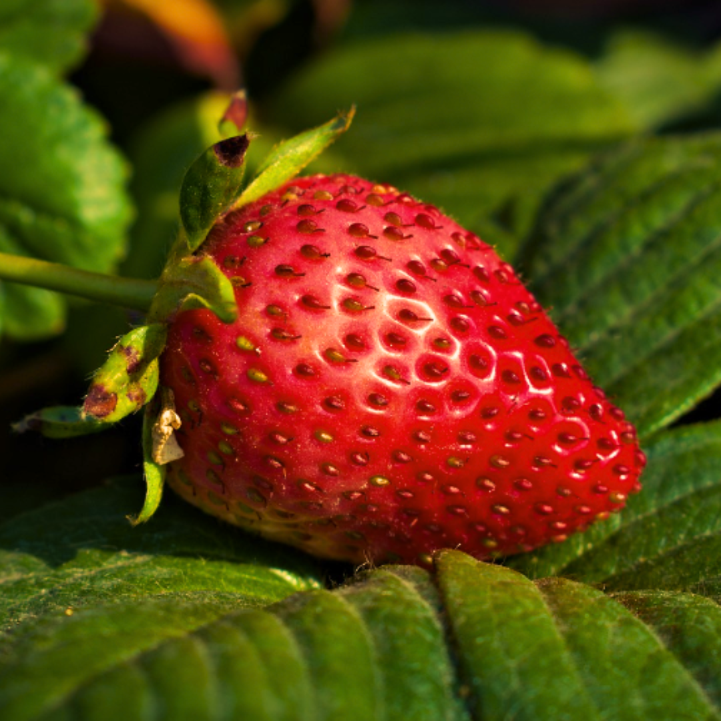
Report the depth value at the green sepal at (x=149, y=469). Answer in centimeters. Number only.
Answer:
10.2
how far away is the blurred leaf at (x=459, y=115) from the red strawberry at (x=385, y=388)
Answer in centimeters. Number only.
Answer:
7.8
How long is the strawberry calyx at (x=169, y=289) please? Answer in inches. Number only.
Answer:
1.2
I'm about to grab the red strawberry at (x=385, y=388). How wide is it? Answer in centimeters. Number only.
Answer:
2.6
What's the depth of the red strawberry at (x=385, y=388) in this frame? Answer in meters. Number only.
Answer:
0.101
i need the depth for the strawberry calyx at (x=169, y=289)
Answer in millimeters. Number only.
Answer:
100
